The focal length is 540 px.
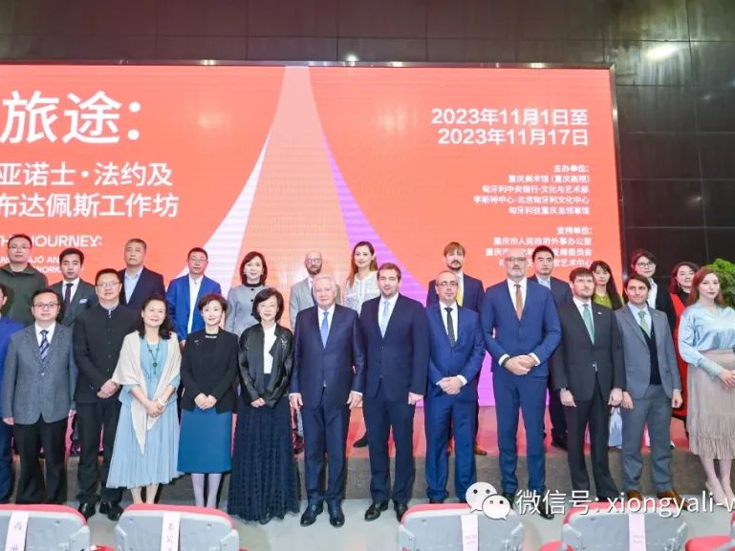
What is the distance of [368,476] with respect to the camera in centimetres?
327

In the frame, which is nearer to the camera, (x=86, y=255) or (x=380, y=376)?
(x=380, y=376)

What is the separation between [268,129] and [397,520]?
3.34 m

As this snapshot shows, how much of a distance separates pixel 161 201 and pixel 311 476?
2819mm

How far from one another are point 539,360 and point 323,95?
3.05 metres

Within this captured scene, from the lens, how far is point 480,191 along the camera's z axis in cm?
480

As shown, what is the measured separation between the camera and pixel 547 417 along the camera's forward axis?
447cm

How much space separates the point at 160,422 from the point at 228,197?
7.82 feet

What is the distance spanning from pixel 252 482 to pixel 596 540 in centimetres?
173

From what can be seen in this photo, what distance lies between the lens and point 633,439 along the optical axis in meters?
3.15

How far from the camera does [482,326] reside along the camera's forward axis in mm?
3148

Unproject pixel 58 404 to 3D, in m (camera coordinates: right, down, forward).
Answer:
(-1.61, 0.67, 2.73)

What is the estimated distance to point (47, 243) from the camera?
4405 millimetres

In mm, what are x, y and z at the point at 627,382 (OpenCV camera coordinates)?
(1463, 605, 3136)

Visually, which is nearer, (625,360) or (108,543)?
(108,543)

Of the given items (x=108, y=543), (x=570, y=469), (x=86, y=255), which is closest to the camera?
(x=108, y=543)

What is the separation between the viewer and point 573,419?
304 centimetres

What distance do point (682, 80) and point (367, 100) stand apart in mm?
3054

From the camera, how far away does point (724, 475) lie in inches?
127

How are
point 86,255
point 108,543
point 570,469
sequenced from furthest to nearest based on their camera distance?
1. point 86,255
2. point 570,469
3. point 108,543

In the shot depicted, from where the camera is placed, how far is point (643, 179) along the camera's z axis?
5.15 meters

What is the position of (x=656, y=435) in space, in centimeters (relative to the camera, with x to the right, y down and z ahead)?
(165, 92, 320)
